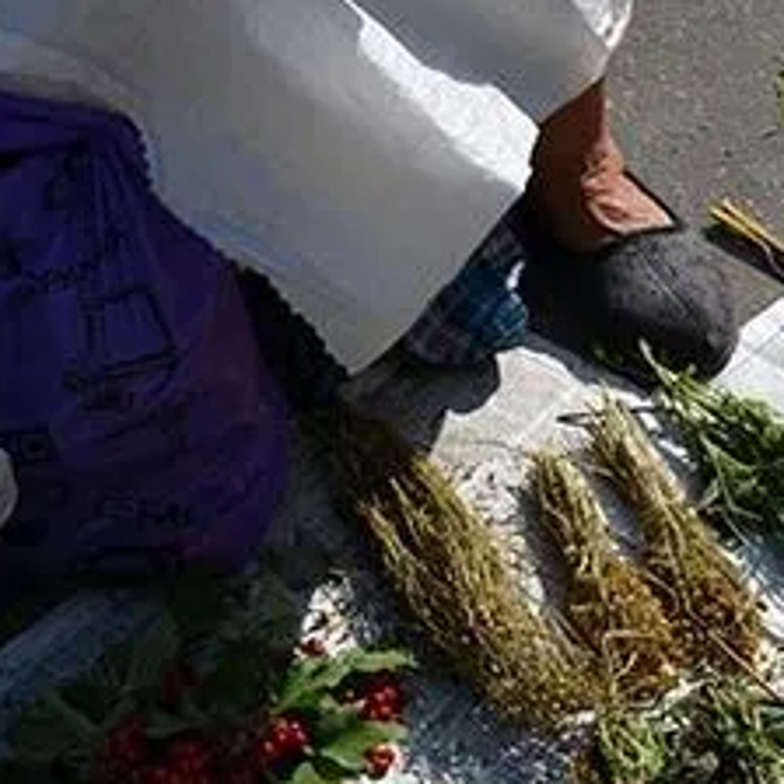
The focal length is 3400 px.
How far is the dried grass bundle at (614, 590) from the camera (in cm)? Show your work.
Edge pixels: (534, 459), (669, 687)
Physical span ≈ 20.8 cm
Span in pixels = √((669 − 534)² + (687 − 459)²) = 265 px
Depth = focal length × physical span ÷ span in pixels = 3400 × 20.8 ÷ 265 = 266.9 cm
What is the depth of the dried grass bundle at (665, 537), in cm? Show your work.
Edge pixels: (608, 402), (747, 671)
Physical span ≈ 24.1 cm
Span in pixels = √((747 − 608)² + (671 − 402)²) = 303 px
Depth = focal length × physical span ÷ span in pixels = 3400 × 24.1 ÷ 303 = 270.4 cm
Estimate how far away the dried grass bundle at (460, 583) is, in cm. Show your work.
Edge pixels: (334, 403), (557, 729)
Physical span ≈ 30.9 cm
Span in pixels = √((557 − 334)² + (729 − 403)²) = 395 px
Depth = focal length × physical span ÷ span in pixels = 3400 × 30.9 ÷ 395 = 266.0 cm
